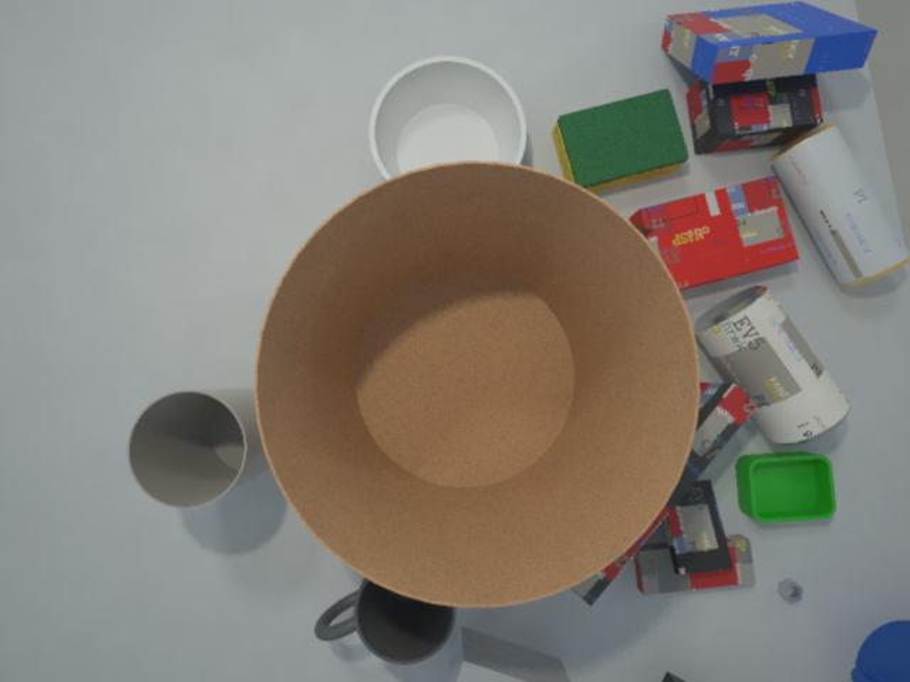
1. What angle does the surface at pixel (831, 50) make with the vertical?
roughly 44 deg
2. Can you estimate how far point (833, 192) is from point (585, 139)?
roughly 8.2 in
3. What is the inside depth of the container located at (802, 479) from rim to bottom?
roughly 0.7 in
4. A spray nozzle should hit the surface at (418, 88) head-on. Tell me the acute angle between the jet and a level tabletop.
roughly 20 deg
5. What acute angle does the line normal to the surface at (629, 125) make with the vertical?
roughly 0 deg
